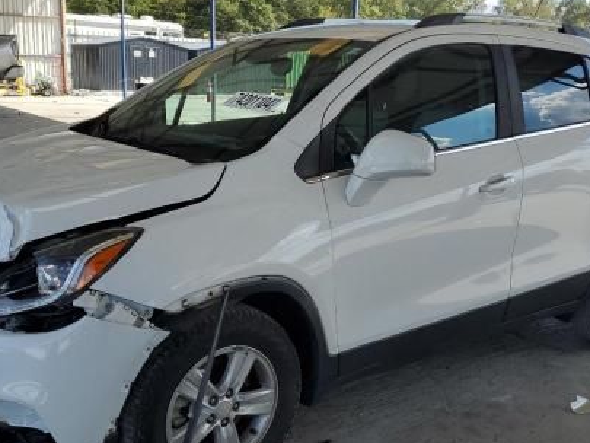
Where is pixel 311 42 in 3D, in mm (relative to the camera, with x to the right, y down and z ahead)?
(71, -808, 3479)

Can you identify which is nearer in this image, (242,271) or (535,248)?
(242,271)

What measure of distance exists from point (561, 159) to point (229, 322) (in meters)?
2.00

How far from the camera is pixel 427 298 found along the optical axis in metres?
3.26

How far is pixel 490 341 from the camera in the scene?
452 cm

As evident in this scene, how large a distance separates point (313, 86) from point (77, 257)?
4.14 feet

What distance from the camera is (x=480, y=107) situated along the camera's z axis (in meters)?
3.48

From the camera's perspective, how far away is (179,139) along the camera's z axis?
3.24 metres

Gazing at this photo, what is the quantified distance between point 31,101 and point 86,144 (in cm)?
2147

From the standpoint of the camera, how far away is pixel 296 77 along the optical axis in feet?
10.7

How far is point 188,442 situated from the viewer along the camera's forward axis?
2.60 m

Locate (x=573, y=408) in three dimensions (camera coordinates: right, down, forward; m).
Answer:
(1.36, 0.92, 3.70)

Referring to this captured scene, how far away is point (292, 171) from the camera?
2.82m

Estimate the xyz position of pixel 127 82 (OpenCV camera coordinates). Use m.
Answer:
(-6.62, -5.48, 29.91)

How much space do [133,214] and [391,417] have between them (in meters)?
1.71

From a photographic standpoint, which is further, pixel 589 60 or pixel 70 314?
pixel 589 60

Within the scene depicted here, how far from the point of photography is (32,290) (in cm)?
231

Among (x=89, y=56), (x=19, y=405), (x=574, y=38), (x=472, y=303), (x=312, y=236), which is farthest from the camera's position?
(x=89, y=56)

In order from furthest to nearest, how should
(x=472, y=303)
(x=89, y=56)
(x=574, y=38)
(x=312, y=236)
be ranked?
(x=89, y=56), (x=574, y=38), (x=472, y=303), (x=312, y=236)

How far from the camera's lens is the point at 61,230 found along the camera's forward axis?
7.82 ft

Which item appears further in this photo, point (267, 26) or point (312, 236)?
point (267, 26)

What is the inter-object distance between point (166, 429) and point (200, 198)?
79cm

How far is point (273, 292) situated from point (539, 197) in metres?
1.59
